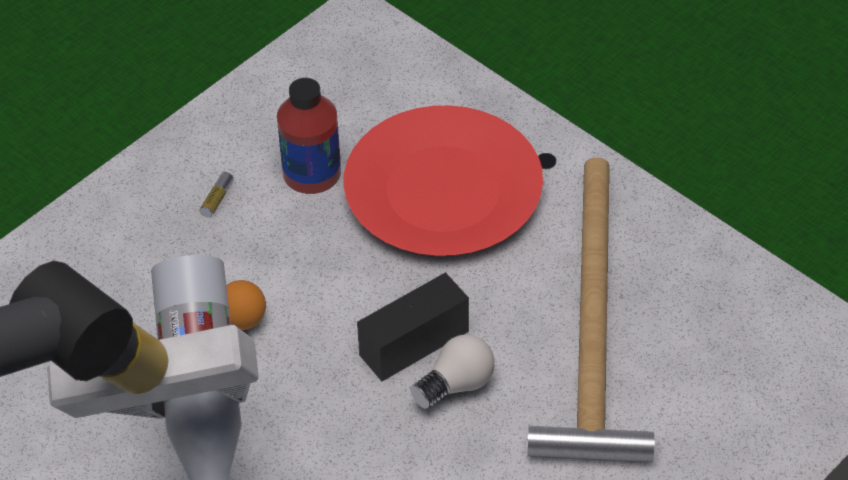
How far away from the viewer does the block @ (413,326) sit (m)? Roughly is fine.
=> 1.8 m
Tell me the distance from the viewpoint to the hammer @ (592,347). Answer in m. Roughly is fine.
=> 1.9 m
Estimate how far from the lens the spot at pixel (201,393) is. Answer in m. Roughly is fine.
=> 1.6 m
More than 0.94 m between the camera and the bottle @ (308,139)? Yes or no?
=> Yes
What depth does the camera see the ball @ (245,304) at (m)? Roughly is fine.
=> 1.9 m
